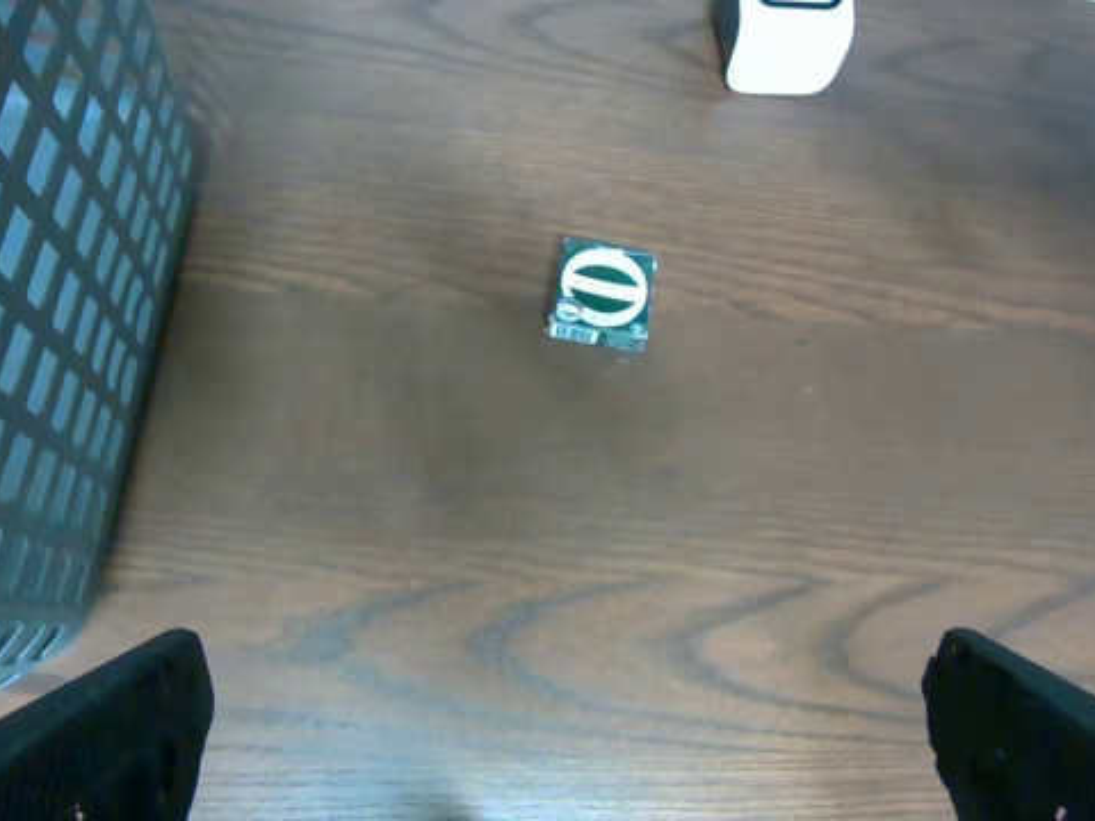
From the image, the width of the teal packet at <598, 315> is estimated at 6.1 cm.
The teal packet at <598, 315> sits 47.6 cm from the camera.
